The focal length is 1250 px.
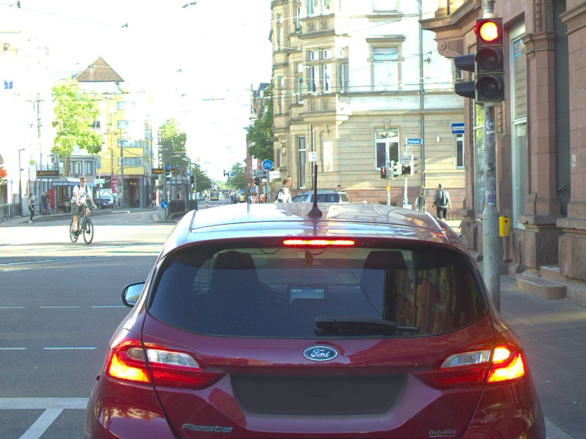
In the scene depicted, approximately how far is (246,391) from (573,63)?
13.9m

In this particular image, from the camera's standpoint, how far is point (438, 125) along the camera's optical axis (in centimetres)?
6224

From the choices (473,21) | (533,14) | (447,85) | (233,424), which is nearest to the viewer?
(233,424)

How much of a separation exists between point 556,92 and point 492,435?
1353cm

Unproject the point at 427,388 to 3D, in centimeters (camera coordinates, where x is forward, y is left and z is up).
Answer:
(419, -45, -56)

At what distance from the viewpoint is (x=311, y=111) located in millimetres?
69432

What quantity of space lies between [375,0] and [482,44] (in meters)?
39.8

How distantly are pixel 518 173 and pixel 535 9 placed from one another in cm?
305

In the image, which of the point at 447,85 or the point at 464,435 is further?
the point at 447,85

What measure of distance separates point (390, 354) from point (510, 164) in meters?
16.0

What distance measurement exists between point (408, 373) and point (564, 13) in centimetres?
1383

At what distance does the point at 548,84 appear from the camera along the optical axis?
17335mm

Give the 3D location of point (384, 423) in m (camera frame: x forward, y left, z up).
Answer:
(4.17, -0.30, -0.67)

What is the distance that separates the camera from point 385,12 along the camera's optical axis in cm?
6250

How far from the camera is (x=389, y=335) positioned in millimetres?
4199

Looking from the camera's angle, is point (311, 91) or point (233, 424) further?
point (311, 91)

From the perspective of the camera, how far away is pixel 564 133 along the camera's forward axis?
17.2 metres

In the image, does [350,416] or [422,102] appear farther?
[422,102]

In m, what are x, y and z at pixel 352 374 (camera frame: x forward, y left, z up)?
(4.17, -0.20, -0.51)

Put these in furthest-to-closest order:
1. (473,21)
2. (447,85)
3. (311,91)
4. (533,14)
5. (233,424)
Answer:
1. (311,91)
2. (447,85)
3. (473,21)
4. (533,14)
5. (233,424)

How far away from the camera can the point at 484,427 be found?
425 centimetres

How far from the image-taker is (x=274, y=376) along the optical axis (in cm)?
414

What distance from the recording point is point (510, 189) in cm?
1981
